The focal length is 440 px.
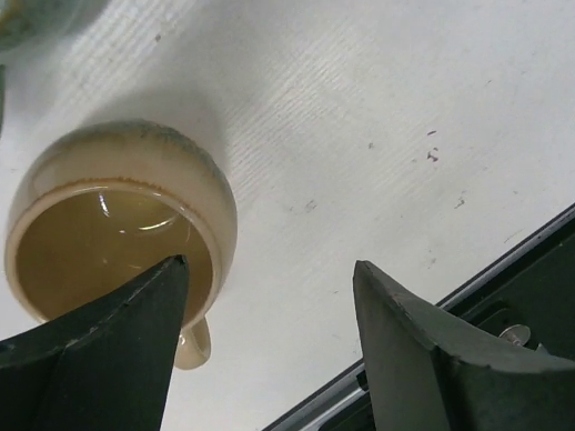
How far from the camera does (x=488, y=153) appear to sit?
28.1 cm

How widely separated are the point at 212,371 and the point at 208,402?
36 millimetres

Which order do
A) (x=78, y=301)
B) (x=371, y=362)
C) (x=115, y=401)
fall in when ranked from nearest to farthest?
1. (x=115, y=401)
2. (x=371, y=362)
3. (x=78, y=301)

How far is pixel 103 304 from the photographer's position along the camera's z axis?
10.0 centimetres

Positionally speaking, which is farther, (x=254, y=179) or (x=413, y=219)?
(x=413, y=219)

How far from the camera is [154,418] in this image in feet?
0.38

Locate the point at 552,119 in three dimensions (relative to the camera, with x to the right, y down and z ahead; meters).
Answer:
(0.168, -0.061, 0.276)

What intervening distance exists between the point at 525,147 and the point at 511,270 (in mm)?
104

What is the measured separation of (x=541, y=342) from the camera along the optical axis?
373 mm

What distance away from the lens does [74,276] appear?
205 mm

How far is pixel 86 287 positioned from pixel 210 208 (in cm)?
7.9

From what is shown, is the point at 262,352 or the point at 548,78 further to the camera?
the point at 262,352

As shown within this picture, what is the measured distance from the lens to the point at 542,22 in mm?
246

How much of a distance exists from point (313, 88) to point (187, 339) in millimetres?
149

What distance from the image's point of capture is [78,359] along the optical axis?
0.07 m

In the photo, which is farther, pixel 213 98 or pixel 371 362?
pixel 213 98

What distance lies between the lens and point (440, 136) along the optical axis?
0.27 meters

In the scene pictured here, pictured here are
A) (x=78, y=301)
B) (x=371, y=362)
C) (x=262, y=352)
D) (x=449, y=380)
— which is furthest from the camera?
(x=262, y=352)

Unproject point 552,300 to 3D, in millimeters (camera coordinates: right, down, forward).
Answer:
(214, 69, 352)

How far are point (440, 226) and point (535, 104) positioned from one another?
95 mm

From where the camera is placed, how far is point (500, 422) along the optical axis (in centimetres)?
5.3

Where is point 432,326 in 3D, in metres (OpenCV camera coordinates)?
(0.029, 0.022, 0.088)

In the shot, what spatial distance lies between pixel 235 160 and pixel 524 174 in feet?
0.63
